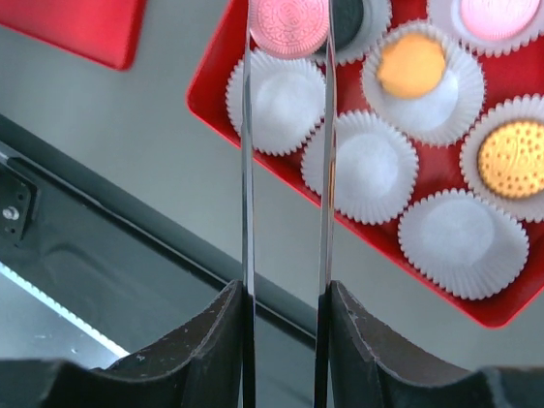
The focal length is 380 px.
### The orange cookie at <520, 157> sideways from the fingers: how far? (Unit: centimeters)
15 cm right

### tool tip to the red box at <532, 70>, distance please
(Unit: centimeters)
22 cm

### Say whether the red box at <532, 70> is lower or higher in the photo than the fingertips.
Higher

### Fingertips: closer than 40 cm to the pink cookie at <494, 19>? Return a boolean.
True

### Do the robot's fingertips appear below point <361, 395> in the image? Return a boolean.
False

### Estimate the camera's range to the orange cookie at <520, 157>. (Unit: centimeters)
24 cm

